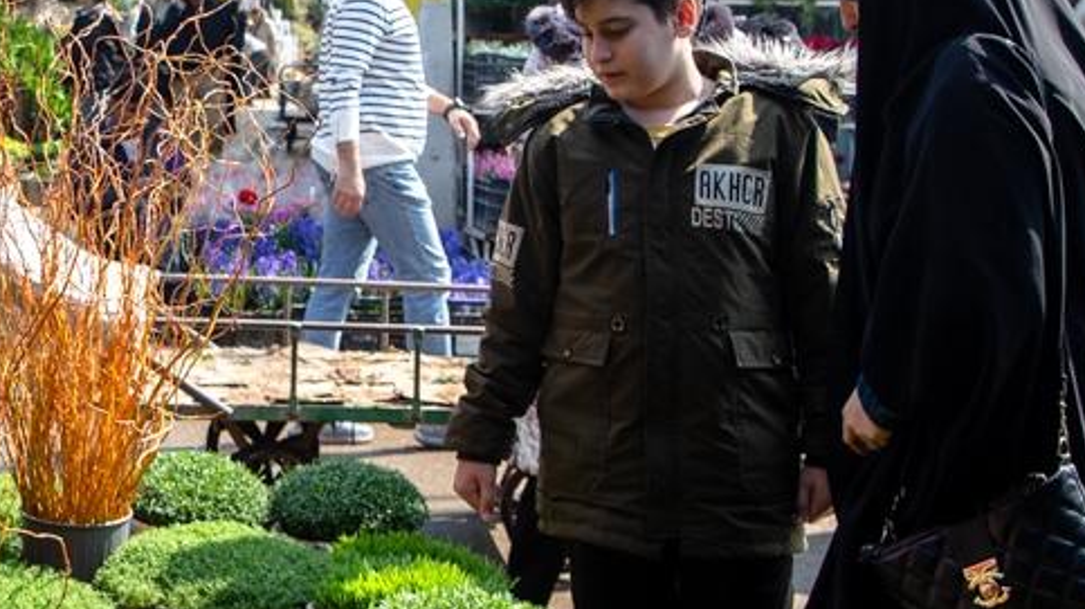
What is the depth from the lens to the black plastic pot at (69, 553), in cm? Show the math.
Edge pixels: (18, 531), (131, 533)
Real span parallel to the image plane ≈ 25.9 cm
Apparent span = √((131 − 18)² + (533 − 531)²) = 113 px
Focal length ≈ 1890 px
Depth = focal length × real span / apparent span = 1890 × 25.9 / 113 = 433.2 cm
